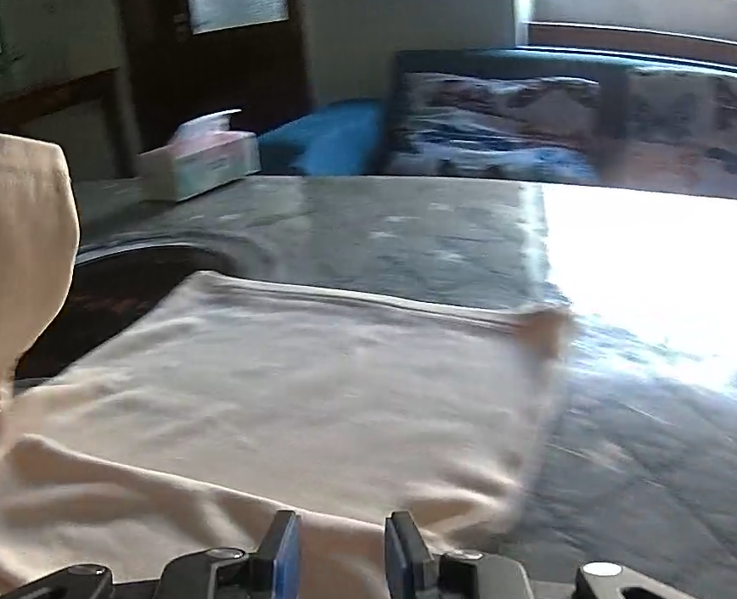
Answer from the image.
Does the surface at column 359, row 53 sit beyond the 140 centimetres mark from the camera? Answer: Yep.
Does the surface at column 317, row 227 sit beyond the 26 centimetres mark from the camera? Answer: Yep.
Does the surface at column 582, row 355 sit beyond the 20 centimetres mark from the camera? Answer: Yep.
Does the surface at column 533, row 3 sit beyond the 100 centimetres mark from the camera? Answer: Yep.
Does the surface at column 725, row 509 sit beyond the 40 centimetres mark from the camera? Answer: Nope.
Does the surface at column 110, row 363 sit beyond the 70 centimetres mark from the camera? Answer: Nope.
